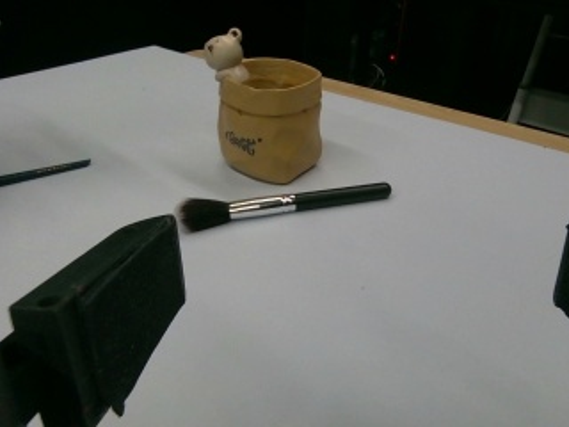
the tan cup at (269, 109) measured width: 8 cm
